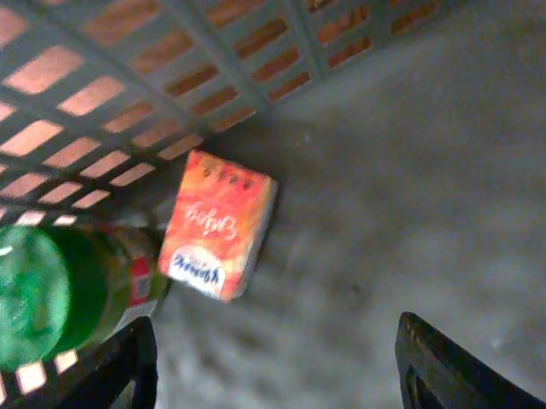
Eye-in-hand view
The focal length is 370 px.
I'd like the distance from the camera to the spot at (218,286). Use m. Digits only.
0.209
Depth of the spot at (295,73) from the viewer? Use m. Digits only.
0.193
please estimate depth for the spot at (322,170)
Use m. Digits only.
0.219
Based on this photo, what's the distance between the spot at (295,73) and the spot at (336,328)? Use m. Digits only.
0.143
